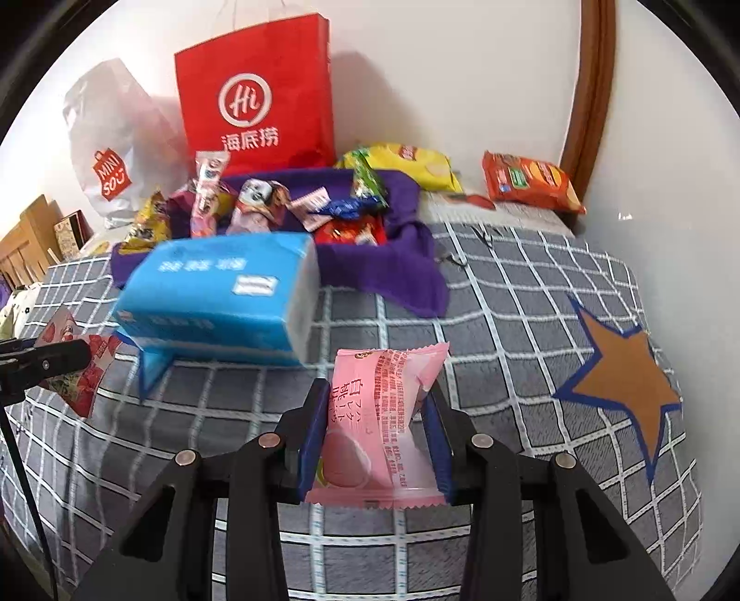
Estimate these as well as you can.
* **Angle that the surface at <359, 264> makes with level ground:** 82°
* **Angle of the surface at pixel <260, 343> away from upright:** 4°
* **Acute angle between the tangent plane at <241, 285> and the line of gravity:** 82°
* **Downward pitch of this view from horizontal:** 44°
